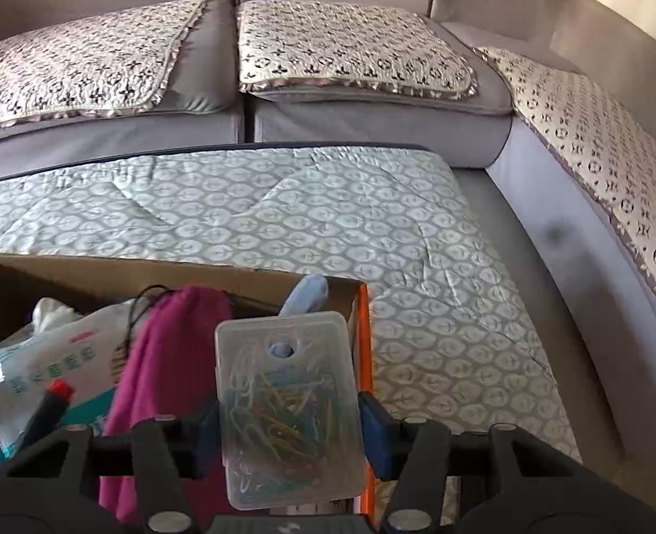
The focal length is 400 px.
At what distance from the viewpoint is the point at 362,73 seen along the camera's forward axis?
2.633ft

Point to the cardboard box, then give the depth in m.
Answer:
(156, 271), 0.240 m

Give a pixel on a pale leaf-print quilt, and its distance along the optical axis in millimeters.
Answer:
(286,208), 415 millimeters

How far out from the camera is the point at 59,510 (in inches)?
1.79

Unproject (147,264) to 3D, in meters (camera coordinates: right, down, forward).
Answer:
(-0.112, -0.003, 0.237)

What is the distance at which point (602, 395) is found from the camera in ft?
2.49

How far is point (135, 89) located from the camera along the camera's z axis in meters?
0.69

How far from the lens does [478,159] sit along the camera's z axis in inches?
41.83

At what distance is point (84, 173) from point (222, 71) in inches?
18.62

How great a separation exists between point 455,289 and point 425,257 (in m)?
0.05

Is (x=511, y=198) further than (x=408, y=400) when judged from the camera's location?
Yes

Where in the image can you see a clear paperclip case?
[286, 404]

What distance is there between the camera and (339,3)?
44.74 inches

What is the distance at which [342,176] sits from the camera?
459 mm

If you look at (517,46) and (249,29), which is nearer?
(249,29)

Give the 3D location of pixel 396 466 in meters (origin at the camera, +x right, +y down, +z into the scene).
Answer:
(0.018, 0.049, 0.091)

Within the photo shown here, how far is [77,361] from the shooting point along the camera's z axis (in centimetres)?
19.0

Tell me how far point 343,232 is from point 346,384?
0.954 feet

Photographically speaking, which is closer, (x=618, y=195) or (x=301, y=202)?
(x=301, y=202)

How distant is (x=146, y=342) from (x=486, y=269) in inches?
13.65
